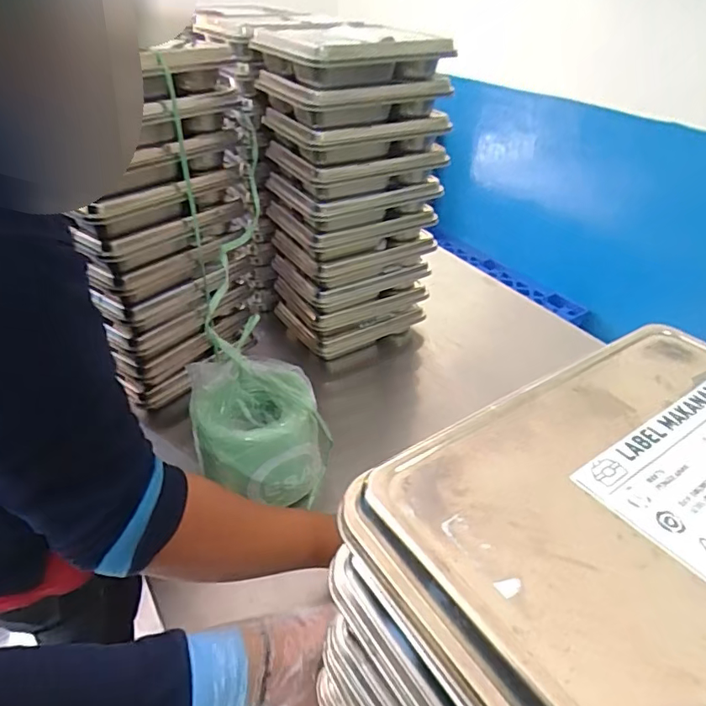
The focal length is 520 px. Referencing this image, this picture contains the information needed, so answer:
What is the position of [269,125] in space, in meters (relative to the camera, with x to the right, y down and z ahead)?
(-0.155, -0.422, 0.969)

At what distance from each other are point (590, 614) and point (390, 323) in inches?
37.53

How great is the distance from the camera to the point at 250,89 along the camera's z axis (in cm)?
91.9

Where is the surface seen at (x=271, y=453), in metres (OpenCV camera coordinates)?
(-0.112, 0.139, 0.721)

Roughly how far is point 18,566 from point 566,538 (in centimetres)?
65.4

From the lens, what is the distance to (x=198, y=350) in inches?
37.98

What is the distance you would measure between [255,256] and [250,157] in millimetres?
216

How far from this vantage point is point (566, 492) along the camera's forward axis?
0.248m

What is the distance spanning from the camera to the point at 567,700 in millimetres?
174

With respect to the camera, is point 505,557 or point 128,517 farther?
point 128,517

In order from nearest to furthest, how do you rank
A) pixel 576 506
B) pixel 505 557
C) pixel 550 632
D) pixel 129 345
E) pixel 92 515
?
pixel 550 632
pixel 505 557
pixel 576 506
pixel 92 515
pixel 129 345

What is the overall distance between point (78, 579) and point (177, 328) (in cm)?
41.4

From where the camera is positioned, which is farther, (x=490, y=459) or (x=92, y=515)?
(x=92, y=515)

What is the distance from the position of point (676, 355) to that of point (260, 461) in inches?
21.02

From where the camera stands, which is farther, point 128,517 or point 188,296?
point 188,296

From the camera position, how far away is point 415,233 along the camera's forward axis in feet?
3.420

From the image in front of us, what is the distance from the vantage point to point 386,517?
235 mm

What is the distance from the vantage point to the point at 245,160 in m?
1.055

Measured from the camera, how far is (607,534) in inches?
9.01

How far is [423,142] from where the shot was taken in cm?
91.5

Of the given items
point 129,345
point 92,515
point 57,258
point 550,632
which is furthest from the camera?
point 129,345

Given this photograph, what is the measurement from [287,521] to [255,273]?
732 mm

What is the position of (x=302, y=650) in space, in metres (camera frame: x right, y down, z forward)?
(-0.041, 0.247, 0.432)
